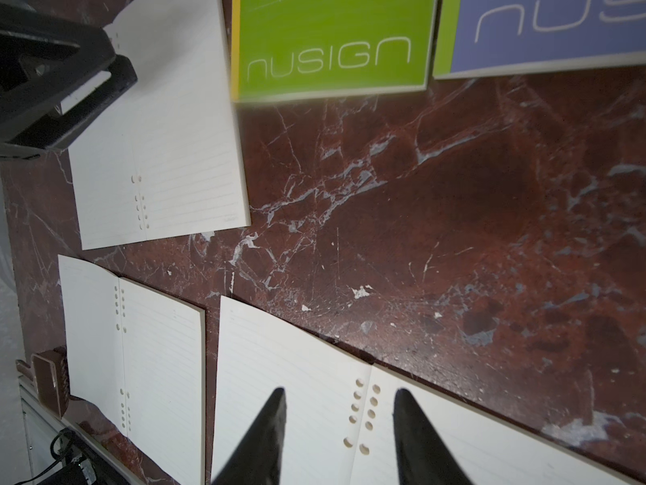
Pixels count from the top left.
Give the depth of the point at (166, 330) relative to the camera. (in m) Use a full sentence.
The camera is separated from the point at (166, 330) by 0.307 m.
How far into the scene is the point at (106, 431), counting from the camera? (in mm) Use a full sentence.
The camera is separated from the point at (106, 431) by 427 mm.
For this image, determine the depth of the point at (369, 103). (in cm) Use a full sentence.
The point at (369, 103) lies at roughly 17.3 cm from the camera.
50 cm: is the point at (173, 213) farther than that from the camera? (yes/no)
no
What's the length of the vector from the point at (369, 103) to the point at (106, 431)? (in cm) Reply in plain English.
Straight-line distance, the point at (369, 103) to the point at (106, 431): 55.5 cm.
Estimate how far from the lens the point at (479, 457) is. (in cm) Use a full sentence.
The z-distance from the camera to the point at (479, 457) is 15.7 cm.
